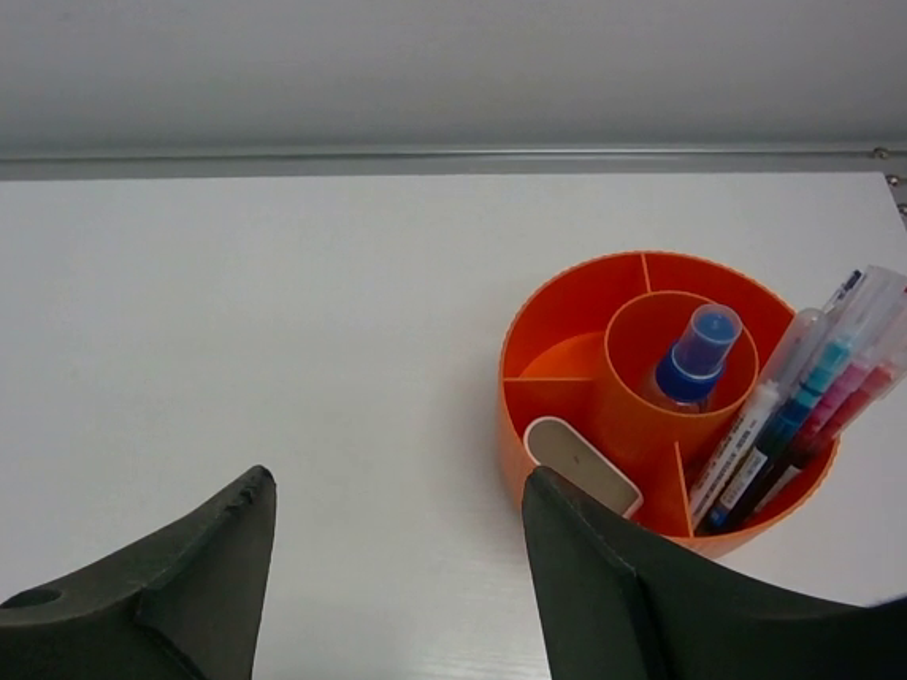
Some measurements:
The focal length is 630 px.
With respect to the gripper, is the pens at pixel [780, 420] located on the left or on the right?
right
From the wrist camera, does the blue-capped bottle at pixel [698, 352] show up left or right of the gripper?
right
fingertips to the blue-capped bottle at pixel [698, 352], forward component along the gripper's pointing direction only?
7.7cm
Looking at the image, is the orange tub at pixel [527, 420] situated on the gripper's left or right?
right
Could you work out how far sideways the hand must move to line up with the metal rail at pixel [368, 164]?
2.6cm left
